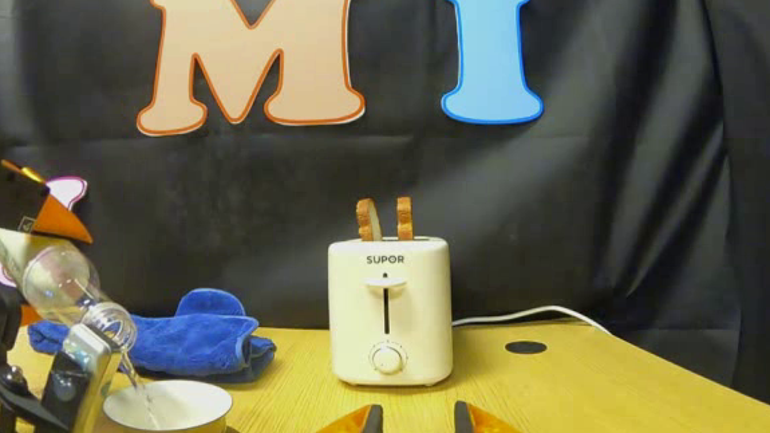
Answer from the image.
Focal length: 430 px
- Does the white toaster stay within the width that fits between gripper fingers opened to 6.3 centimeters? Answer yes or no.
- No
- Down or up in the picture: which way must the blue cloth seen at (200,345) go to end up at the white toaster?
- Up
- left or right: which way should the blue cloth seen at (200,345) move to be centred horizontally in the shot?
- Right
